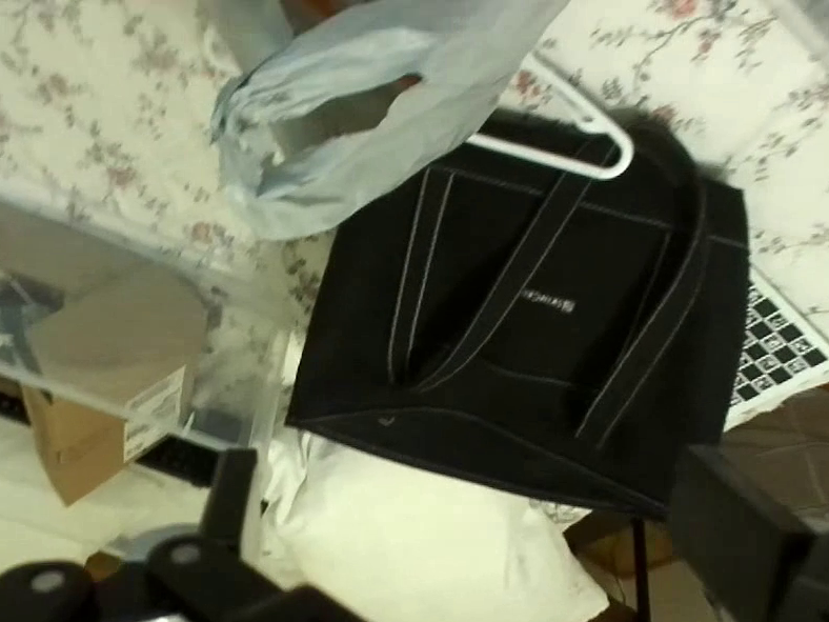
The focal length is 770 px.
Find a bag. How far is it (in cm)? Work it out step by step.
Location: (522, 356)
Edge pixels: (334, 244), (741, 346)
Size in the image = √((741 - 334)² + (346 - 244)²) = 420 px
True size ≈ 42.0 cm
Distance from the camera = focal length · true size / size in the image = 770 · 42.0 / 420 = 77.0 cm
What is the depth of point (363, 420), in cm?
84.6
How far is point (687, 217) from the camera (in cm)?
71.2
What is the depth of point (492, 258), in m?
0.772
